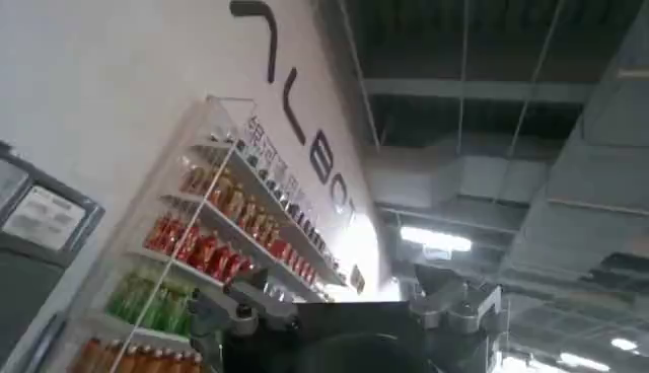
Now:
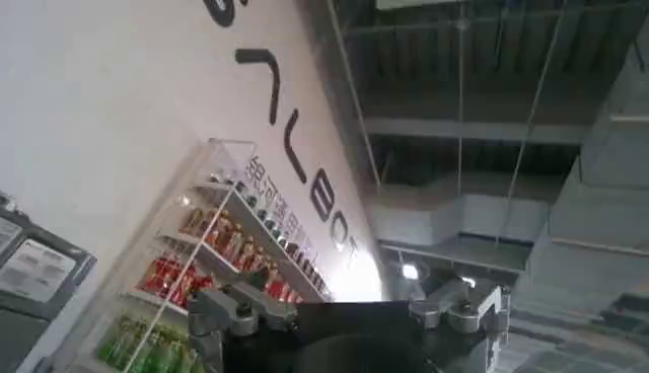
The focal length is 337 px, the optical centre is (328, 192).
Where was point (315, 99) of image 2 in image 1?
[314, 57]
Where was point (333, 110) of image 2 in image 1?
[332, 69]
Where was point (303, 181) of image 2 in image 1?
[302, 142]
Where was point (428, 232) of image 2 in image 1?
[426, 194]
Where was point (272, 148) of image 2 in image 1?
[270, 108]
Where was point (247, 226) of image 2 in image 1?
[249, 186]
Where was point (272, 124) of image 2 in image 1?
[270, 82]
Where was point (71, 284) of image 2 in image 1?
[81, 234]
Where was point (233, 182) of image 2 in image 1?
[233, 142]
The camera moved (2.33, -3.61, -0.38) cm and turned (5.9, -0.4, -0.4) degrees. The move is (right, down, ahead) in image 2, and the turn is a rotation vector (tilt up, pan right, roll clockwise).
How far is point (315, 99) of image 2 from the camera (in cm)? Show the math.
Match in image 1: (314, 57)
Lens distortion: small
Without the rotation = (314, 57) rotated by (-5.9, 0.4, 0.4) degrees = (318, 96)
Shift in x = 318 - 315 = 3 px, too small to triangulate
Depth by eye ≈ 322.7 cm
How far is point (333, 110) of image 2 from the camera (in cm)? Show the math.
Match in image 1: (332, 69)
Lens distortion: small
Without the rotation = (332, 69) rotated by (-5.9, 0.4, 0.4) degrees = (335, 107)
Shift in y = 107 - 110 = -3 px, too small to triangulate
Depth by eye ≈ 358.5 cm
